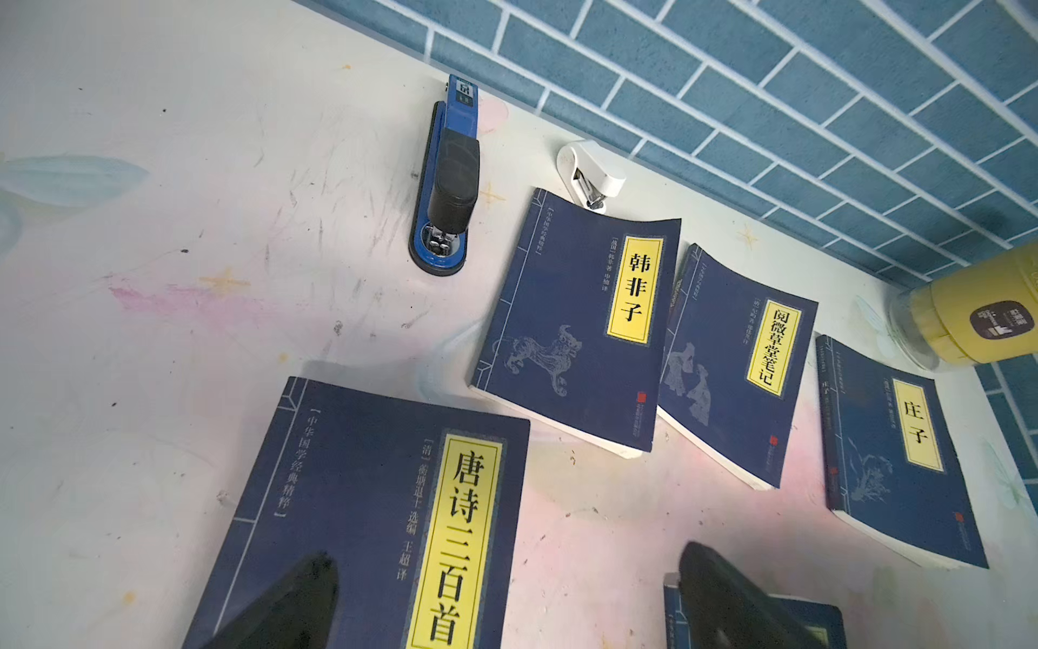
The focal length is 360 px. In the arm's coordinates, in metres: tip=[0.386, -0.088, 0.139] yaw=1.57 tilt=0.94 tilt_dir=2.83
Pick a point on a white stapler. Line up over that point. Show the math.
White stapler: at (592, 183)
Spot straight below the gripper: (433, 535)
Offset right in the picture ~ 0.119 m
Offset up in the picture ~ 0.254 m
Picture right, in the arm's axes = (cos(yaw), sin(yaw)) = (cos(1.57), sin(1.57)) = (0.001, 1.000)
Picture up, in the arm's axes = (-sin(yaw), cos(yaw)) = (-1.000, 0.001)
Move = offset right * picture right + offset up * picture up = 0.119 * (0.001, 1.000) + 0.254 * (-1.000, 0.001) = (-0.254, 0.119) m
Target = tip + move = (0.386, -0.088) + (-0.254, 0.119) = (0.132, 0.031) m
Distance to move = sqrt((-0.254)**2 + 0.119**2) = 0.280 m
Lined up before the move (within 0.02 m)? 0.280 >= 0.02, so no
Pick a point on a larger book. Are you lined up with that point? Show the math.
Larger book: at (384, 485)
Spot straight below the gripper: (433, 535)
Offset right in the picture ~ -0.024 m
Offset up in the picture ~ 0.021 m
Picture right, in the arm's axes = (cos(yaw), sin(yaw)) = (cos(1.57), sin(1.57)) = (0.001, 1.000)
Picture up, in the arm's axes = (-sin(yaw), cos(yaw)) = (-1.000, 0.001)
Move = offset right * picture right + offset up * picture up = -0.024 * (0.001, 1.000) + 0.021 * (-1.000, 0.001) = (-0.021, -0.024) m
Target = tip + move = (0.386, -0.088) + (-0.021, -0.024) = (0.365, -0.112) m
Distance to move = sqrt((-0.021)**2 + (-0.024)**2) = 0.032 m
Lined up (within 0.02 m)? 0.032 >= 0.02, so no
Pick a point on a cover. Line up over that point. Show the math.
Cover: at (571, 355)
Spot straight below the gripper: (433, 535)
Offset right in the picture ~ 0.096 m
Offset up in the picture ~ 0.107 m
Picture right, in the arm's axes = (cos(yaw), sin(yaw)) = (cos(1.57), sin(1.57)) = (0.001, 1.000)
Picture up, in the arm's axes = (-sin(yaw), cos(yaw)) = (-1.000, 0.001)
Move = offset right * picture right + offset up * picture up = 0.096 * (0.001, 1.000) + 0.107 * (-1.000, 0.001) = (-0.107, 0.096) m
Target = tip + move = (0.386, -0.088) + (-0.107, 0.096) = (0.279, 0.008) m
Distance to move = sqrt((-0.107)**2 + 0.096**2) = 0.144 m
Lined up before the move (within 0.02 m)? 0.144 >= 0.02, so no
